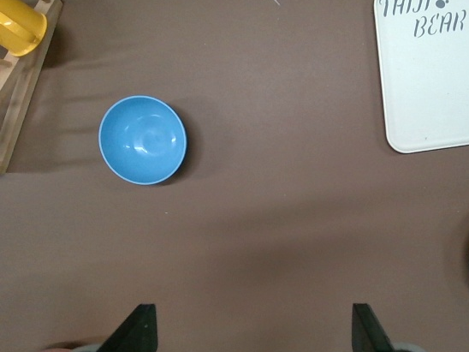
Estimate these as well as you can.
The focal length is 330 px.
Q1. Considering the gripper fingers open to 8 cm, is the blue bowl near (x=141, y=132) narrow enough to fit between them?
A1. Nope

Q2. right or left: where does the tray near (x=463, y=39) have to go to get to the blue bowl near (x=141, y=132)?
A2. Left

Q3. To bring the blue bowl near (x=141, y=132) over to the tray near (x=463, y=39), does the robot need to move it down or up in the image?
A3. Up

